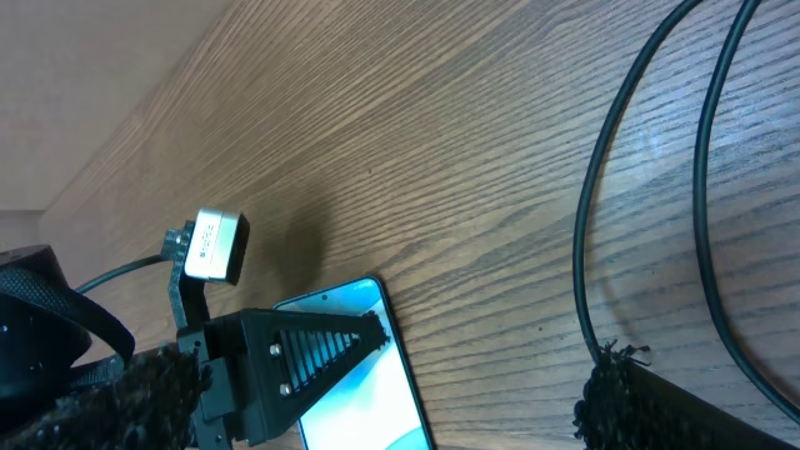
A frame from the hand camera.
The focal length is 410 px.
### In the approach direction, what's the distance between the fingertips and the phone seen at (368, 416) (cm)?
12.7 cm

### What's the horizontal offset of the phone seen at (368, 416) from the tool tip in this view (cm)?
left by 2.0 cm

